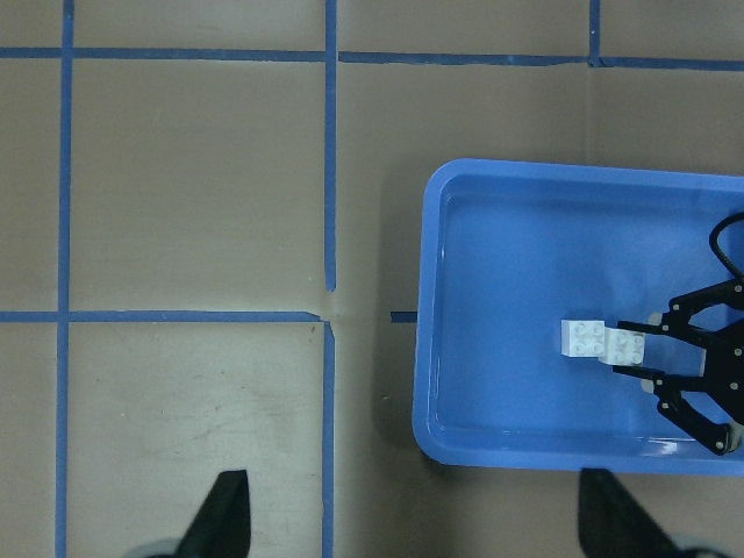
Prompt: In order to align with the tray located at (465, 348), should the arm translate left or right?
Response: right

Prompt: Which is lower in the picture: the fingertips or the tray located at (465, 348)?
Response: the fingertips

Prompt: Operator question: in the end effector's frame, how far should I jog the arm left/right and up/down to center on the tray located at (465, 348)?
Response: right by 0.068 m, down by 0.042 m

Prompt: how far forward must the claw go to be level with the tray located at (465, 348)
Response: about 0.335 m

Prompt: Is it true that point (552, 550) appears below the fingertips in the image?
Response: yes

